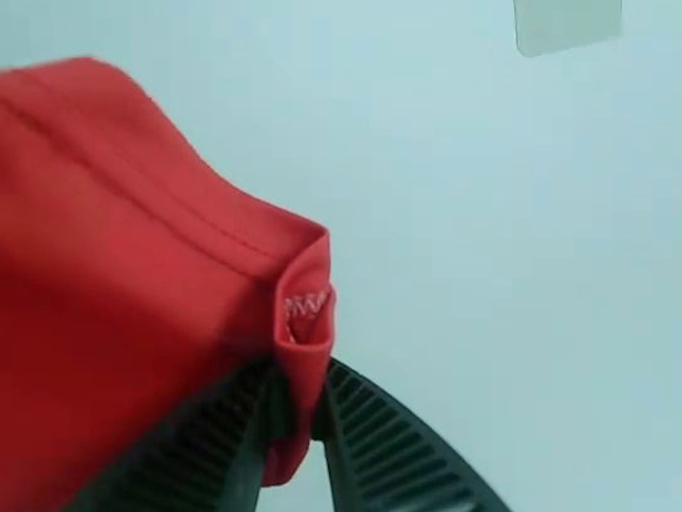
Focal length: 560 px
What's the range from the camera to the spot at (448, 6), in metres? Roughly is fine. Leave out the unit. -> 0.29
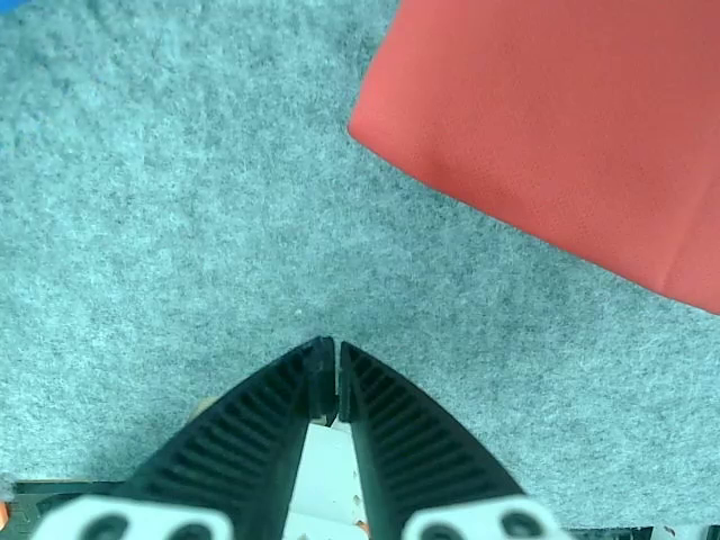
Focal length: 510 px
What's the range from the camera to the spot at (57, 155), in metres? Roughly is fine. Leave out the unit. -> 0.19
